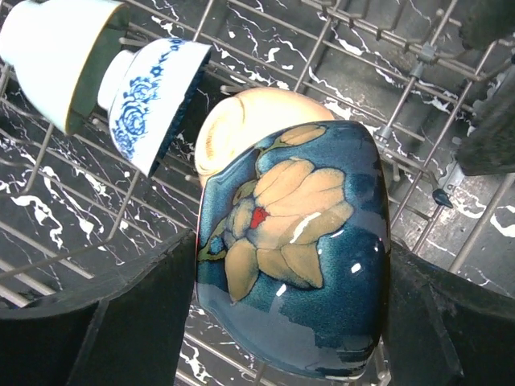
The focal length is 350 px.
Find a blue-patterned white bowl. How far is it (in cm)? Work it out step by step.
Pixel: (153, 76)
Endpoints: (121, 152), (168, 39)
Apparent size = √((168 - 121)² + (152 - 39)²) = 122 px
True size ≈ 8.8 cm
Depth = focal length · true size / apparent size = 350 · 8.8 / 122 = 25.2 cm
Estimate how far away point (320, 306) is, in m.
0.11
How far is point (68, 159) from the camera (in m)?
0.39
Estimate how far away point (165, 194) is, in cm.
37.9
